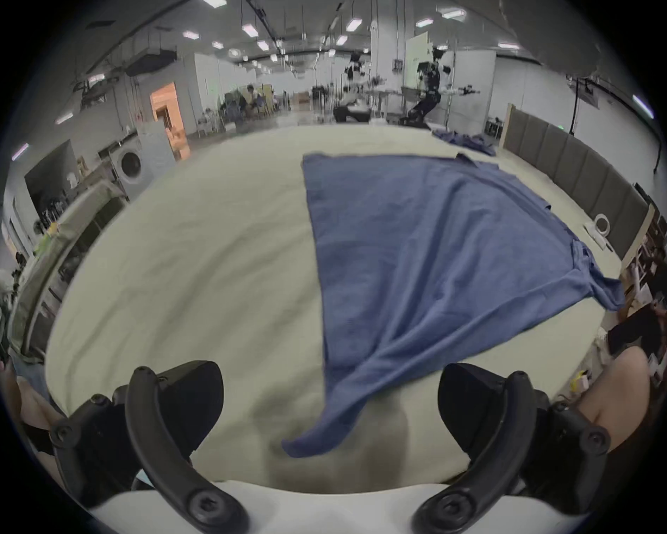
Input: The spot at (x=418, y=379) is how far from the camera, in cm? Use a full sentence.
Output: The range from the camera to the spot at (x=418, y=379) is 12.1 centimeters.
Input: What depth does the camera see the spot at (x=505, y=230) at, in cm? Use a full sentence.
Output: Looking through the camera, the spot at (x=505, y=230) is about 22.8 centimeters away.
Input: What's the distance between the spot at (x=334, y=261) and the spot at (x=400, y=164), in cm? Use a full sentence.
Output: As the crow flies, the spot at (x=334, y=261) to the spot at (x=400, y=164) is 31.1 centimeters.
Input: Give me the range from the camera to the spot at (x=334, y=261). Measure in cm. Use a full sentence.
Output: The range from the camera to the spot at (x=334, y=261) is 19.6 centimeters.
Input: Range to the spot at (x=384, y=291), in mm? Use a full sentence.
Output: Along the camera's viewing axis, the spot at (x=384, y=291) is 170 millimeters out.
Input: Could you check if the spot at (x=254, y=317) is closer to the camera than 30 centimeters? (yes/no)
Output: Yes.
